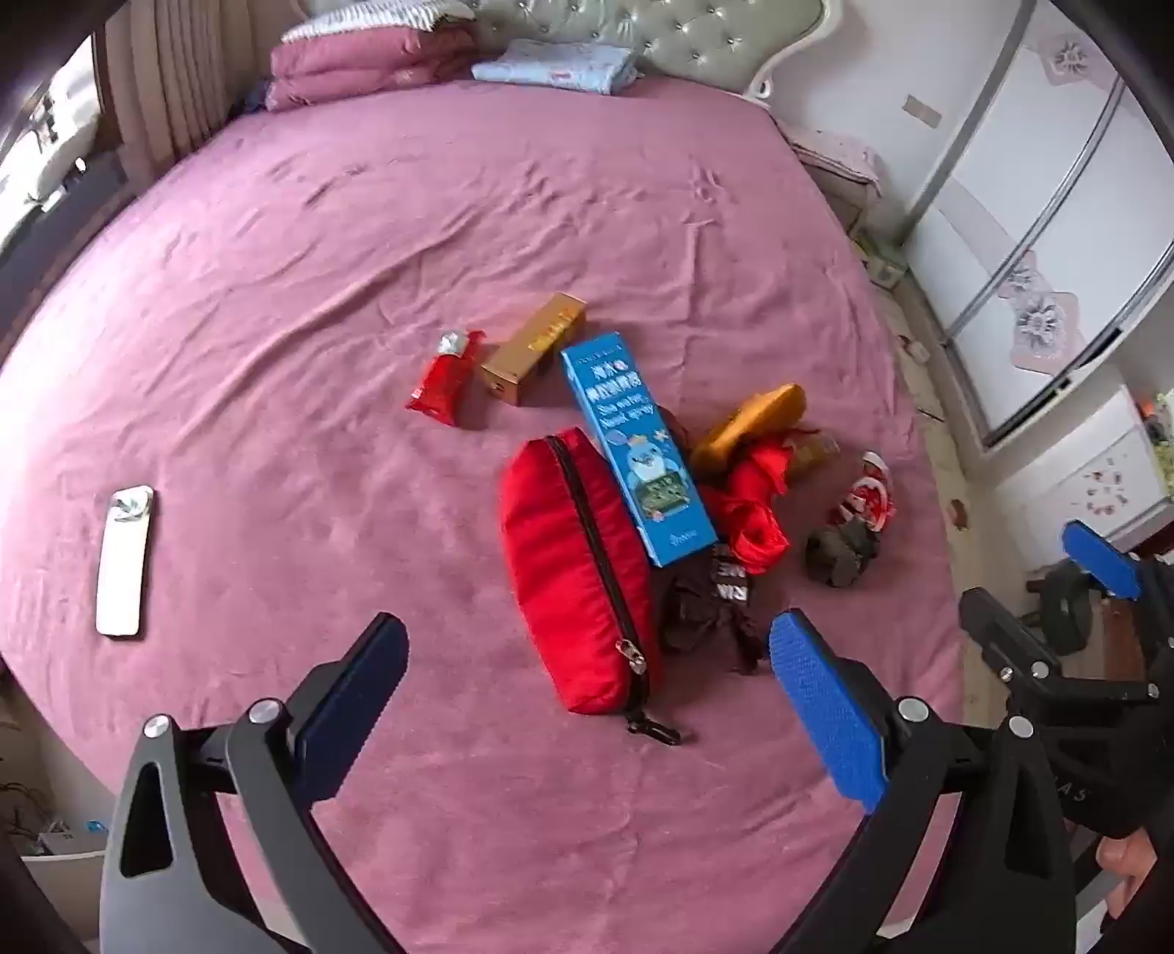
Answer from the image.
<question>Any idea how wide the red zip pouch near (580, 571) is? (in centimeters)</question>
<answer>9.2 cm wide.</answer>
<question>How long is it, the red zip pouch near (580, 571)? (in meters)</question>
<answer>Maybe 0.198 m.</answer>
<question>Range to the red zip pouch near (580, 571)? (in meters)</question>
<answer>Somewhere near 0.308 m.</answer>
